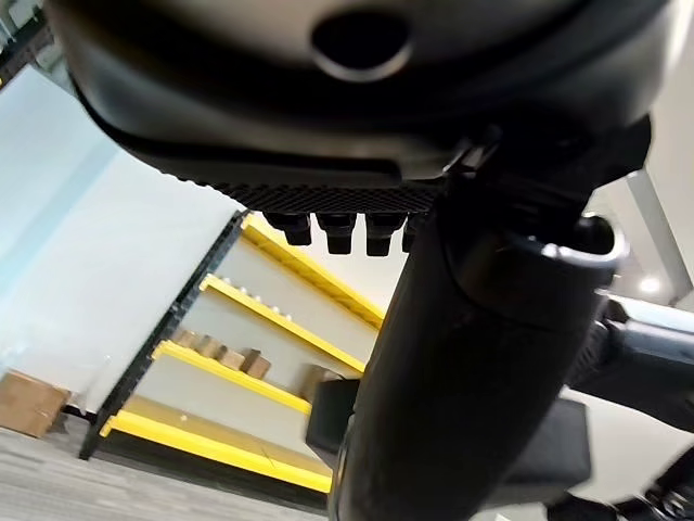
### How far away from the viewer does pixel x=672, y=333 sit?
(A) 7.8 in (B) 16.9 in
A

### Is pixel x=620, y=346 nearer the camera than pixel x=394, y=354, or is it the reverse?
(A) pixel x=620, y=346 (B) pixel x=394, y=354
B

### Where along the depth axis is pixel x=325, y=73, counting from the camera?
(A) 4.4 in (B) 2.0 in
B

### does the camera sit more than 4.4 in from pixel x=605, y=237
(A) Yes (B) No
B

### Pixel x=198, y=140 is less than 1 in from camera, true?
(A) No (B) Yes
A

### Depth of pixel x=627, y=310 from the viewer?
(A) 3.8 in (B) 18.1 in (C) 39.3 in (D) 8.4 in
D

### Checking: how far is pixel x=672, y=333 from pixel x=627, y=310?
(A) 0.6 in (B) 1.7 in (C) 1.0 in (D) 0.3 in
C

